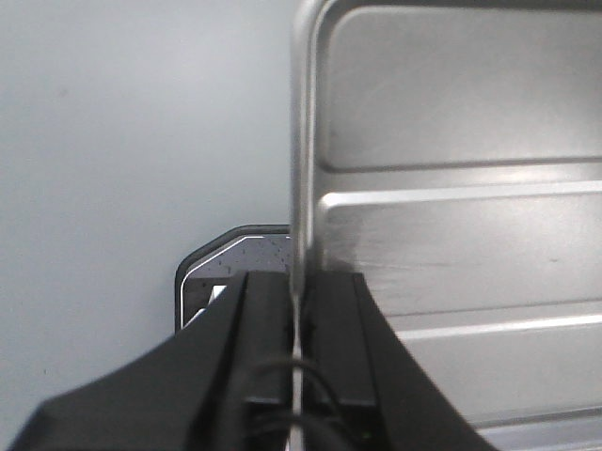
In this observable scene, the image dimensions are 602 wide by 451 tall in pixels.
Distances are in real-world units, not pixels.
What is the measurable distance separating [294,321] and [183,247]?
878 mm

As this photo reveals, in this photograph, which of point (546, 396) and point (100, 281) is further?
point (100, 281)

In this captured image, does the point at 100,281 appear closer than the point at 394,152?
No

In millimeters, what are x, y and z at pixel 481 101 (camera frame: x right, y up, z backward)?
(53, 29, -130)

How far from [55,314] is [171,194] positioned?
15.12 inches

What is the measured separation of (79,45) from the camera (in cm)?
97.4

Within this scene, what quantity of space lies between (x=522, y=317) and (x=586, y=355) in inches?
1.60

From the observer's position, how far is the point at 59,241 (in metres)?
1.003

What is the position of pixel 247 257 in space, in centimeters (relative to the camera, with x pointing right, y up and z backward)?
(-7.2, -9.2, -79.6)

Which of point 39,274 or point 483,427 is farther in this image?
point 39,274

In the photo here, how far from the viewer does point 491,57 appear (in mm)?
130

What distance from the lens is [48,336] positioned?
101.6 cm

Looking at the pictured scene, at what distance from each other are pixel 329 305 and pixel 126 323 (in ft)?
3.316

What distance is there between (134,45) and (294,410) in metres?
0.941

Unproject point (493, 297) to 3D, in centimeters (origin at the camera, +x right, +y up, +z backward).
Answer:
(6.6, -3.0, -15.2)

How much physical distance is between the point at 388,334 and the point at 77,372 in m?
1.105

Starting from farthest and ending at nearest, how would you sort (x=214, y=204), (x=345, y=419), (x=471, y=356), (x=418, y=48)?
(x=214, y=204)
(x=471, y=356)
(x=418, y=48)
(x=345, y=419)

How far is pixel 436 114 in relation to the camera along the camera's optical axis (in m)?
0.127

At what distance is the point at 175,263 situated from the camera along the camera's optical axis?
3.168 feet

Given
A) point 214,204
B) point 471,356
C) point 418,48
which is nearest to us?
point 418,48

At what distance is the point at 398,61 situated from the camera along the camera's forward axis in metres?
0.126

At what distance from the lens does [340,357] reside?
86mm

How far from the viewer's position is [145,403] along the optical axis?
0.219ft
